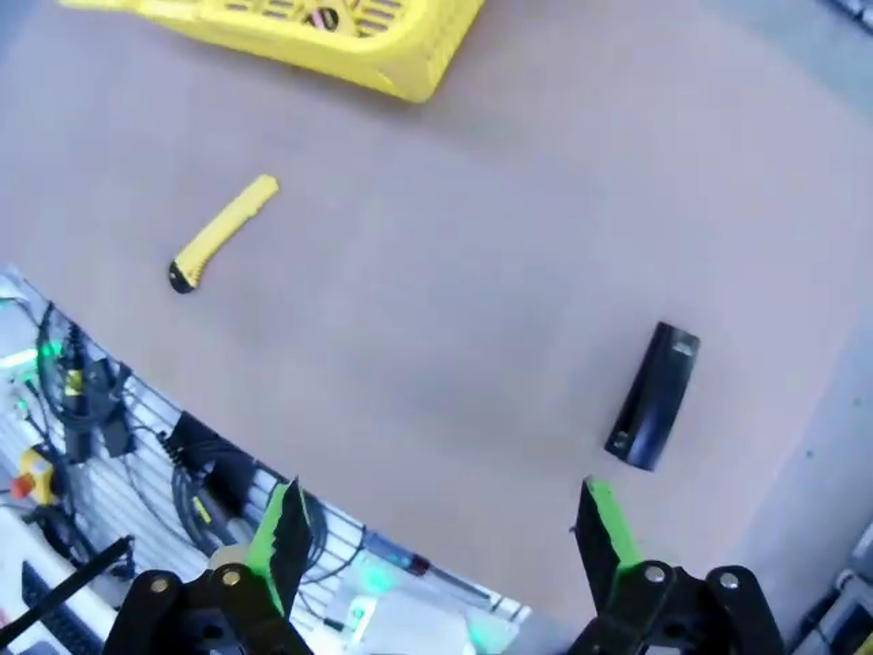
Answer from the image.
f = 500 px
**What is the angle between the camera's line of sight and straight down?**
10°

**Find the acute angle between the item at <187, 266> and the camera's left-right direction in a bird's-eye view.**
38°

